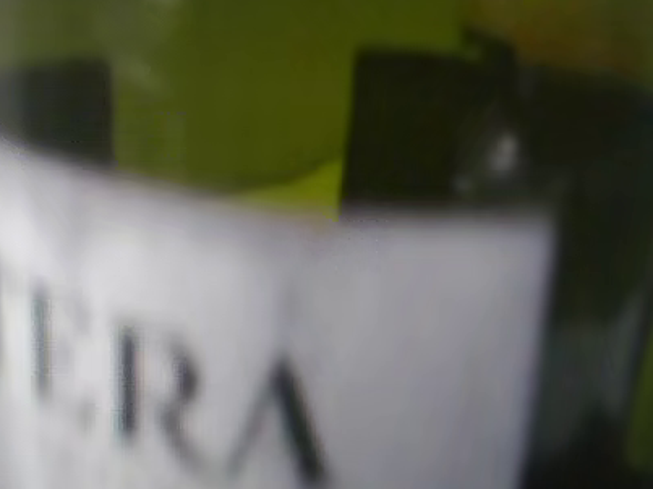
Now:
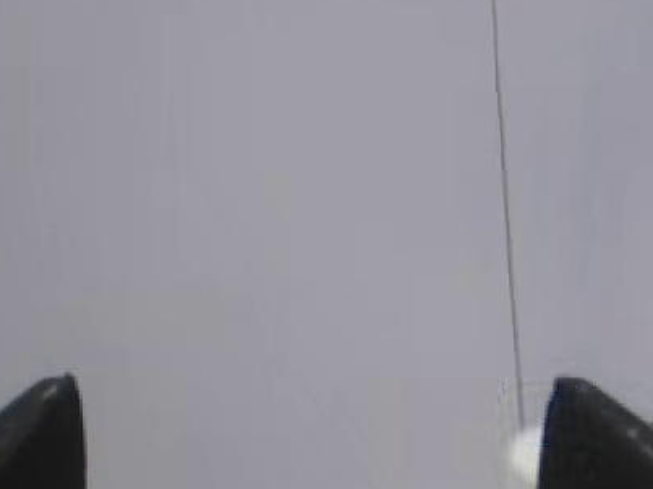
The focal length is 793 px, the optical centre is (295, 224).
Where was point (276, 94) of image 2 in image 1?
out of view
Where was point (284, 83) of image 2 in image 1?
out of view
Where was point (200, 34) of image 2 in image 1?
out of view
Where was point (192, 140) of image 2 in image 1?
out of view
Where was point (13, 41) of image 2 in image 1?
out of view
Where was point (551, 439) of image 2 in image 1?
on the gripper
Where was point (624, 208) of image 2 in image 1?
out of view
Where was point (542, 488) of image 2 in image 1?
on the gripper
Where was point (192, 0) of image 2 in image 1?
out of view
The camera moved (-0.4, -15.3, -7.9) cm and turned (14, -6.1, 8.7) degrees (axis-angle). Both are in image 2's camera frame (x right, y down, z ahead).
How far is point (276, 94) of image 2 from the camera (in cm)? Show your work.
In image 1: out of view, so can't triangulate
Depth ≈ 38.1 cm
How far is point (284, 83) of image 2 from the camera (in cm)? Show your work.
In image 1: out of view, so can't triangulate
Depth ≈ 38.4 cm
